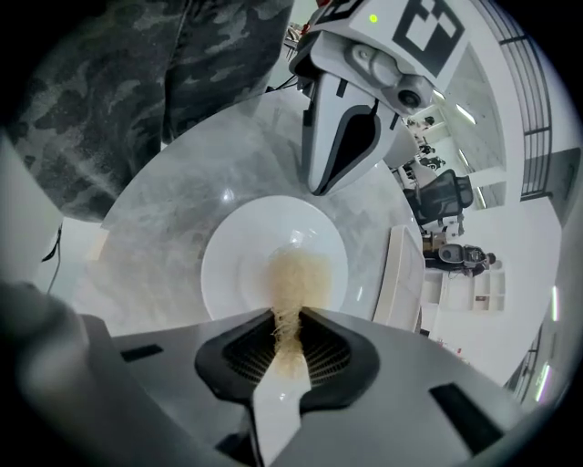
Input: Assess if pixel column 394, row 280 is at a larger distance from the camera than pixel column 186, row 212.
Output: yes
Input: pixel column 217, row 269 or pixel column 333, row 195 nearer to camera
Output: Closer: pixel column 217, row 269
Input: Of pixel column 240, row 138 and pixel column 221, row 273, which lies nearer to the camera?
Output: Pixel column 221, row 273 is in front.
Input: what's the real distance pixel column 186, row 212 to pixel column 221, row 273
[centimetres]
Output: Around 5.9cm, point to point.
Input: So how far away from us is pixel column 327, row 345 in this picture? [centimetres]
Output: Around 6.4cm.
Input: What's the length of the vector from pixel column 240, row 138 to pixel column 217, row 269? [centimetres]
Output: About 14.0cm, straight-line.
